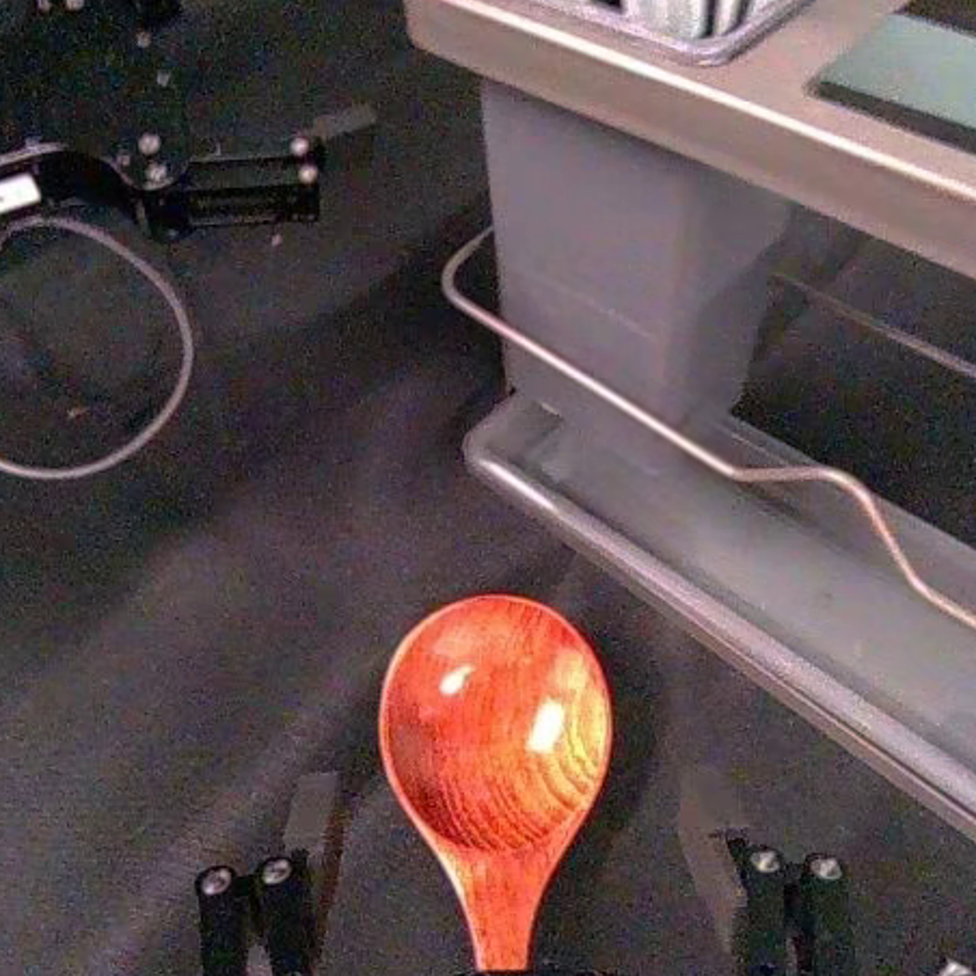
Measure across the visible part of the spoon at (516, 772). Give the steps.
Actual size ≈ 5.5 cm
Opposite edges: (413, 821), (610, 728)
Size in pixels = √((610 − 413)² + (821 − 728)²) = 218 px
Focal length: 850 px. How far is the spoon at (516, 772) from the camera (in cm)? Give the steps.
Distance from the camera = focal length × actual size ÷ size in pixels = 850 × 5.5 ÷ 218 = 21.4 cm
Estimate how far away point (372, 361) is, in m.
0.327
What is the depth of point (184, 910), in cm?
22.8
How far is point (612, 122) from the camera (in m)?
0.150
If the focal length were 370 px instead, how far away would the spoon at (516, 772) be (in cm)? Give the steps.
Distance from the camera = focal length × actual size ÷ size in pixels = 370 × 5.5 ÷ 218 = 9.3 cm
